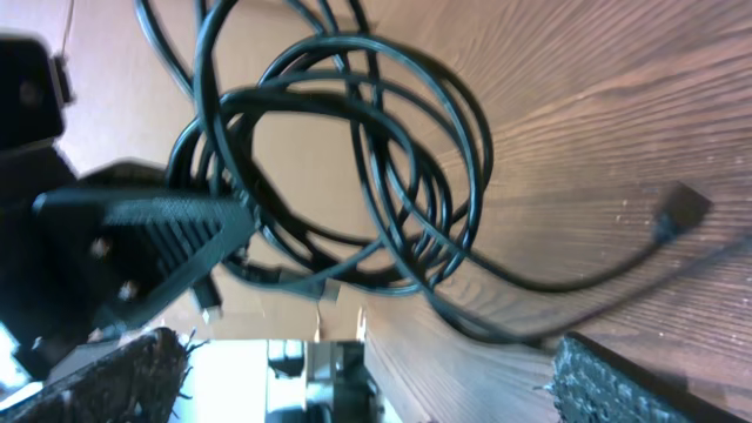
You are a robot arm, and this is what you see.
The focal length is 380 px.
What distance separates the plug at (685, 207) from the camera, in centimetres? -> The plug at (685, 207) sits about 20.7 centimetres away.
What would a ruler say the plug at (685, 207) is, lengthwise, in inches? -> Best guess, 1.3 inches.
